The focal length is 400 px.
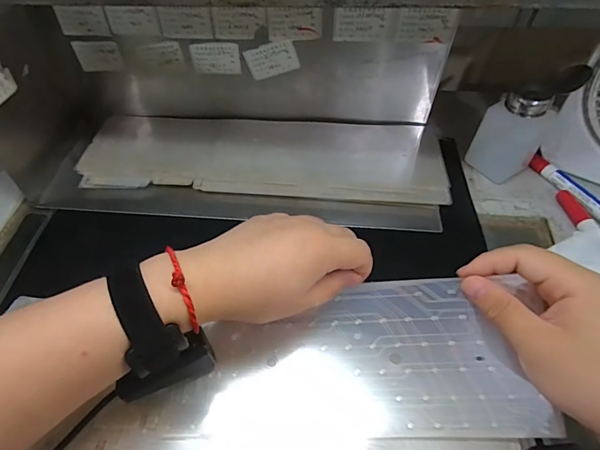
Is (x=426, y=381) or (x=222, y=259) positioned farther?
(x=426, y=381)

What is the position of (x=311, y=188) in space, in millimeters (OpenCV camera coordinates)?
(12, -42, 462)

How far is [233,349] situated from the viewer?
317 millimetres

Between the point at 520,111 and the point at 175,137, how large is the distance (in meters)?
0.407

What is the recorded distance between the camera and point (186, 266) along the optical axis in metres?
0.245

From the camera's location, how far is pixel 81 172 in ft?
1.552

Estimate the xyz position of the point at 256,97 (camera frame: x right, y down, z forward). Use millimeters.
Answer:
(-59, -169, 524)

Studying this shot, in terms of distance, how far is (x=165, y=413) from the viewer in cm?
28.7

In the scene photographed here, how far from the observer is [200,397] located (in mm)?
294

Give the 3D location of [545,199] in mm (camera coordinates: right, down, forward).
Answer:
(272, -28, 470)

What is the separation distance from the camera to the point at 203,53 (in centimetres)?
47.7

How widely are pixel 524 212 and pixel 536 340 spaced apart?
0.246 m

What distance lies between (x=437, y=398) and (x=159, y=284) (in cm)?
21.2

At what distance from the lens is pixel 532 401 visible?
28.6 cm

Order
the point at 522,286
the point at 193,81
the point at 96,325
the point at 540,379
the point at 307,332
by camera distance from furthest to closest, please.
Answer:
1. the point at 193,81
2. the point at 307,332
3. the point at 522,286
4. the point at 540,379
5. the point at 96,325

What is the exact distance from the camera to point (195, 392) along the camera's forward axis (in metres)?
0.295

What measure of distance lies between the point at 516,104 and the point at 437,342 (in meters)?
0.277

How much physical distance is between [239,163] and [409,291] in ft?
0.888

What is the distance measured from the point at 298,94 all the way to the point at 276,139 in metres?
0.064

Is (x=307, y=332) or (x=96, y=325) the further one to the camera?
(x=307, y=332)

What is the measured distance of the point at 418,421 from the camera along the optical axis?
0.288m

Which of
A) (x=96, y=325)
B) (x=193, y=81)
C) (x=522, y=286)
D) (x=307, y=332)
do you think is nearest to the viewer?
(x=96, y=325)
